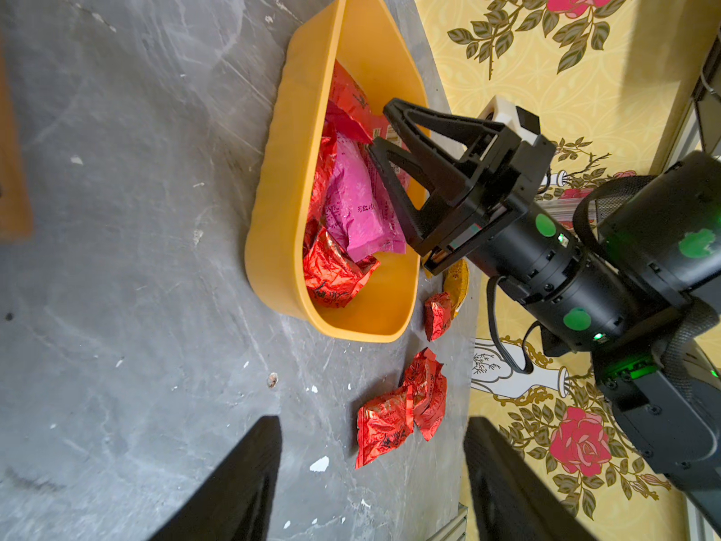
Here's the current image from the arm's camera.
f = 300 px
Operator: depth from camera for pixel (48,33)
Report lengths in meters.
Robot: About 0.129 m.
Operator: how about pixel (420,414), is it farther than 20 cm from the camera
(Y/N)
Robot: Y
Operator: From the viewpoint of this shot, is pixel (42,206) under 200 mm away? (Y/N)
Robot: Y
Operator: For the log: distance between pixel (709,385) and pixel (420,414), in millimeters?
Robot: They're about 318 mm apart.
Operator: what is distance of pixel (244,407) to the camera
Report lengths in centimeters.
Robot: Close to 21.4 cm.
